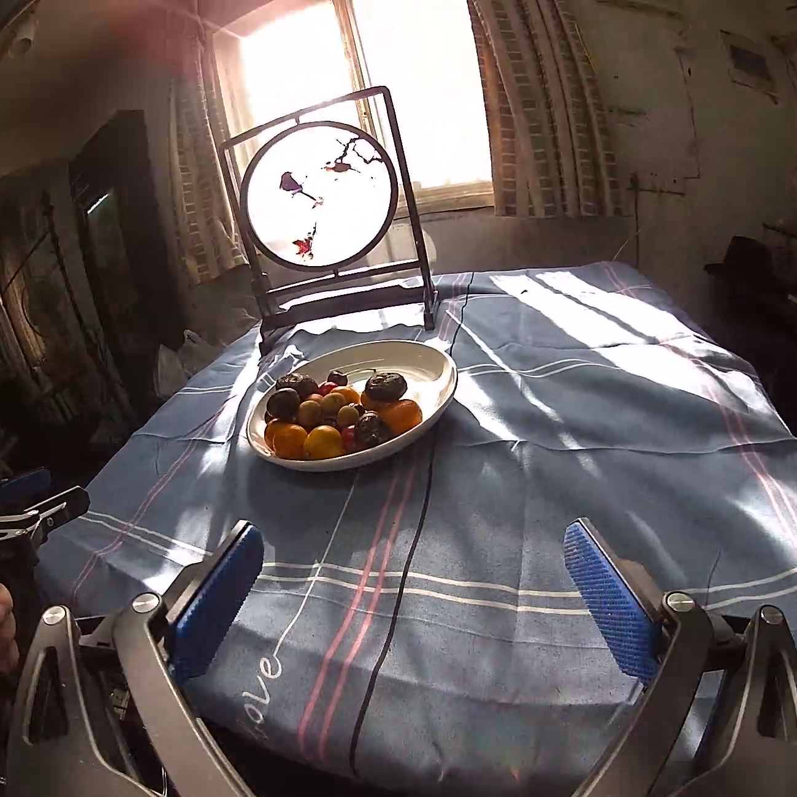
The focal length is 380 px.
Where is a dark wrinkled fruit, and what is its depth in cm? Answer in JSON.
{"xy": [387, 385], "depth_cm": 37.9}
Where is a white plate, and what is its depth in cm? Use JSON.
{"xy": [428, 369], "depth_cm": 47.9}
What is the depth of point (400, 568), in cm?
25.9
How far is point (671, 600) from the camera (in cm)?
6.3
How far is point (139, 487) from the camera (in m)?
0.413
